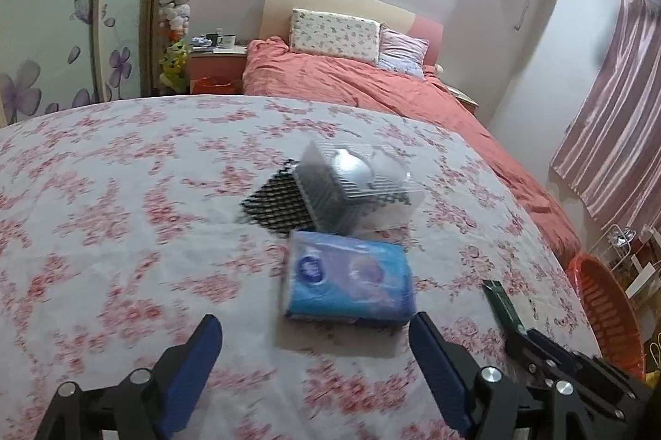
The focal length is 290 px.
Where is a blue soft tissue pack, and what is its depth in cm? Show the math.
Pixel: (347, 280)
Opposite edges: (286, 273), (412, 284)
Size in pixels = sqrt((412 - 286)^2 + (284 - 273)^2) = 126 px
Real size ≈ 7.3 cm
Distance = focal length * real size / size in pixels = 290 * 7.3 / 126 = 16.8 cm
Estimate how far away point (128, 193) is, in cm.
19.0
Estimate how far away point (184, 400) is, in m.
0.07
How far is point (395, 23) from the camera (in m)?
1.65
